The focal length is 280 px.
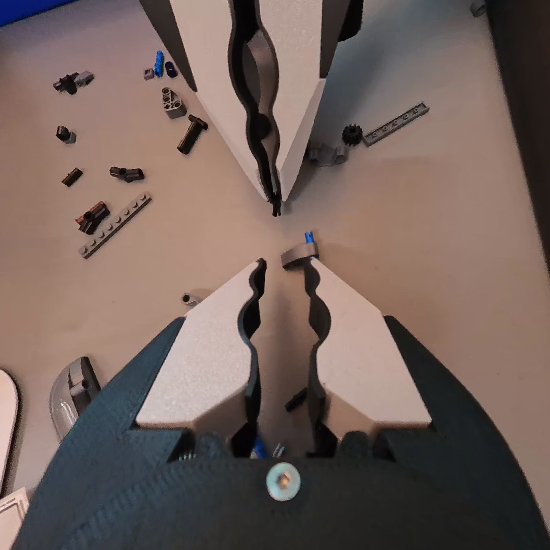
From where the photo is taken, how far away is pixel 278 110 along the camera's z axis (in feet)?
0.444

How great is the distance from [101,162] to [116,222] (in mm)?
62

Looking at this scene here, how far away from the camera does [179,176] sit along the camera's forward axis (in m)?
0.214

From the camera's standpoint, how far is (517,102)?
17.6 centimetres

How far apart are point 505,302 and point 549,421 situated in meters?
0.062

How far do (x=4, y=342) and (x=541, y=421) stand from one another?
333mm

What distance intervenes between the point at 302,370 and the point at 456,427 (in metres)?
0.106

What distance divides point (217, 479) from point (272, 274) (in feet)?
0.447

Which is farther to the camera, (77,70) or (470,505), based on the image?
(77,70)

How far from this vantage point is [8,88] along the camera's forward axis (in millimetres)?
276

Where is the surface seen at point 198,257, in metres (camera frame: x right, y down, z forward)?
(-0.052, -0.011, 0.192)

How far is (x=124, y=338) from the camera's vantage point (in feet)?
0.604

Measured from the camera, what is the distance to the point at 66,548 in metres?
0.041

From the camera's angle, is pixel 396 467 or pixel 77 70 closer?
pixel 396 467

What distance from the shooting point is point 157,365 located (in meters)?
0.076

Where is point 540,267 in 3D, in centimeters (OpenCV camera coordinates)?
(15.1, -0.4, 15.1)

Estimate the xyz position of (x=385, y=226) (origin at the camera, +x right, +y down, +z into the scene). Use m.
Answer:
(0.070, -0.030, 0.174)

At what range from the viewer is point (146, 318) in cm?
18.5

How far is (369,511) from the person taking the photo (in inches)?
1.68

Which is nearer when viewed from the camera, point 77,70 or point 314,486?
point 314,486
